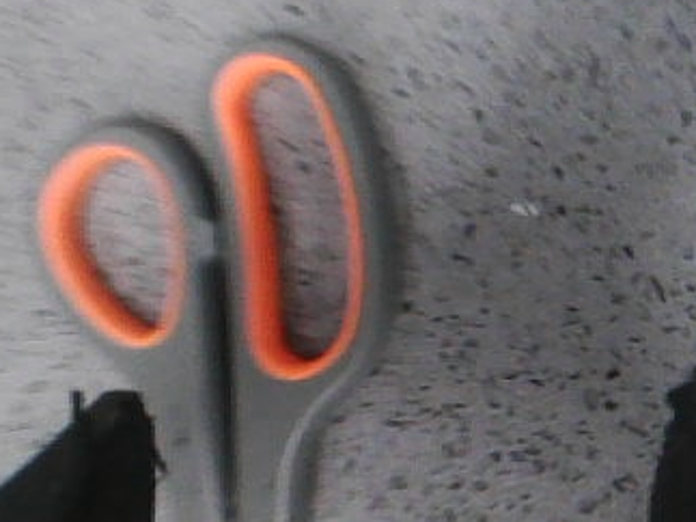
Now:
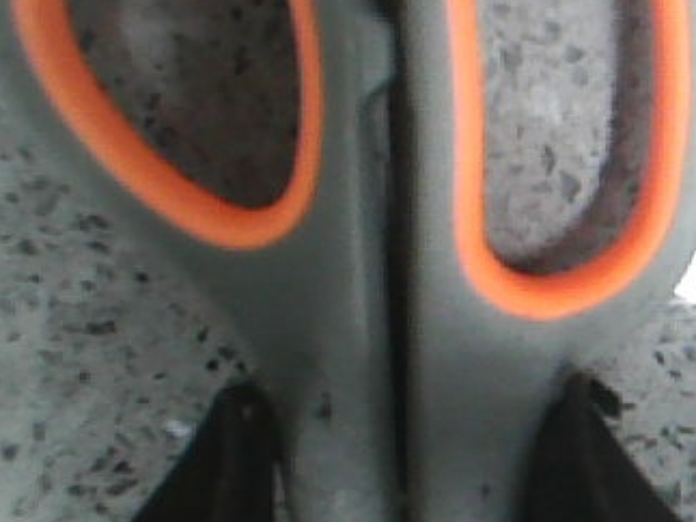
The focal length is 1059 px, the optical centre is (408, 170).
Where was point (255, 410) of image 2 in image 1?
on the gripper
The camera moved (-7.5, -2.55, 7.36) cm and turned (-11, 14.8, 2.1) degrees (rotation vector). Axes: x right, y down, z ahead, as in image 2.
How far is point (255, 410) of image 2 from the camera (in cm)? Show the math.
Match in image 1: it moves with the camera, so can't triangulate
Estimated depth ~ 10.7 cm
